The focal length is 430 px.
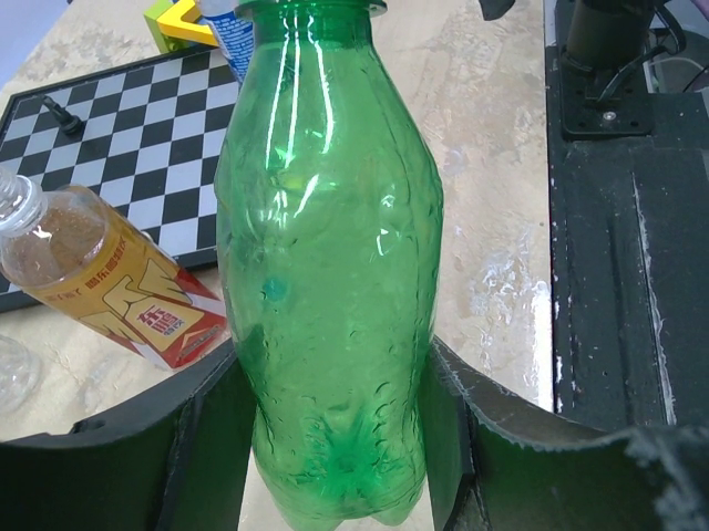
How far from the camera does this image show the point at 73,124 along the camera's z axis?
470 mm

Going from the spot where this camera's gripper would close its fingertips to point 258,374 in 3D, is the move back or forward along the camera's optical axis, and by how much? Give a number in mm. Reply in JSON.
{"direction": "back", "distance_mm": 45}

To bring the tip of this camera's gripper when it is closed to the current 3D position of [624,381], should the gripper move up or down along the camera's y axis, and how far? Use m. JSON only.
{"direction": "down", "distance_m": 0.047}

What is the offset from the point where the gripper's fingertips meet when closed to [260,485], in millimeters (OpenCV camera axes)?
(-59, 120, 137)

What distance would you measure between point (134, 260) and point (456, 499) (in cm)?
22.6

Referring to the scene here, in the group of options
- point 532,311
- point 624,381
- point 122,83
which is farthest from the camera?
point 122,83

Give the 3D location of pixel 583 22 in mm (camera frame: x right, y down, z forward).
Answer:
(190, -211, 366)

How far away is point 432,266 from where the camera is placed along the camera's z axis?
0.332ft

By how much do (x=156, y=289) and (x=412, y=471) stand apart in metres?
0.208

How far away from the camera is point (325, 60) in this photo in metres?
0.085

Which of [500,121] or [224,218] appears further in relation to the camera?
[500,121]

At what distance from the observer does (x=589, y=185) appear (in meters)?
0.347

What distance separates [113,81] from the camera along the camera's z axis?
51.0cm

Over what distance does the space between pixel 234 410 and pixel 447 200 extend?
0.967 feet

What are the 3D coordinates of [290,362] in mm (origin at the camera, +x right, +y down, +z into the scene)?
(-16, 21, 96)

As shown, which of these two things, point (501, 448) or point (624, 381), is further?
point (624, 381)

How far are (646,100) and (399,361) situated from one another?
39.5 centimetres

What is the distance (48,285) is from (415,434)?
0.675 ft

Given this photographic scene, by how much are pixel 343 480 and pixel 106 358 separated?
1.038 ft

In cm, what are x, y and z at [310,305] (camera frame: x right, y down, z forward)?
(-1.1, 0.8, 9.1)

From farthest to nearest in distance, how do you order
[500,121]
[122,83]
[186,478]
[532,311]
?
[122,83] → [500,121] → [532,311] → [186,478]

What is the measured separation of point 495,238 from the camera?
1.127ft

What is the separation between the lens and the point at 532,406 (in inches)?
3.31

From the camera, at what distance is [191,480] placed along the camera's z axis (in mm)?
83

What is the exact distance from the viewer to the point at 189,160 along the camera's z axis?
1.371ft

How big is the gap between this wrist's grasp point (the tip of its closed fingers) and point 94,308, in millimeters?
171

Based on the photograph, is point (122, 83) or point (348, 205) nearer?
point (348, 205)
